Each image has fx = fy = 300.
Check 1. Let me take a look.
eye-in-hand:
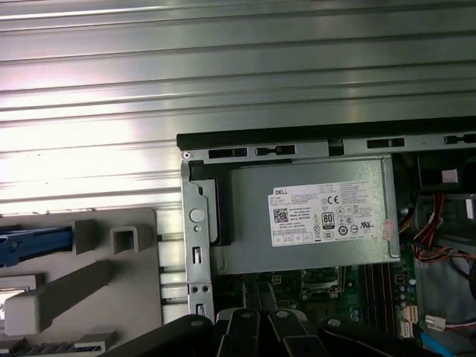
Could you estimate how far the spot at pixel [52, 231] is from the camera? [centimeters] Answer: 30.1 centimetres
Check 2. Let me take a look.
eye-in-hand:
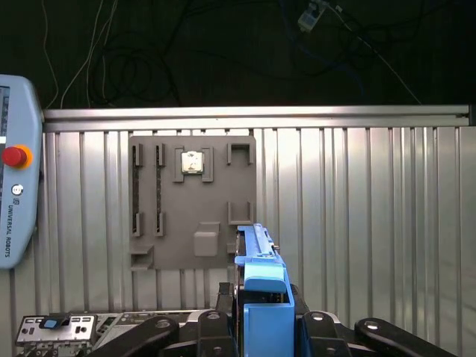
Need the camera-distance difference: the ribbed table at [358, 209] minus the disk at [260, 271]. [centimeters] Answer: 38.0 centimetres
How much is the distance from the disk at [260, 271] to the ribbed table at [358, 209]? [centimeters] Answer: 42.8 centimetres
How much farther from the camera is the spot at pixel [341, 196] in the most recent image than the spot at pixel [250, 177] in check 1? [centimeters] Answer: 28.8 centimetres
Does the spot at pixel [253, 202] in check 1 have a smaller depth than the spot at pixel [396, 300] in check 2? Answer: Yes
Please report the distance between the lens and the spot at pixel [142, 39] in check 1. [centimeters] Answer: 38.7 centimetres
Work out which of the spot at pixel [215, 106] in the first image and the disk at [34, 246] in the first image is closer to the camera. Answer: The disk at [34, 246] in the first image
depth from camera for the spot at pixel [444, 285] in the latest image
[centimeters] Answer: 51.1 centimetres
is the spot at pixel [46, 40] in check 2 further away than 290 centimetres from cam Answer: No
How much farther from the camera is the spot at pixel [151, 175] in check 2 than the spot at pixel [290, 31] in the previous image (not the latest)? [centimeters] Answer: 8.7 centimetres
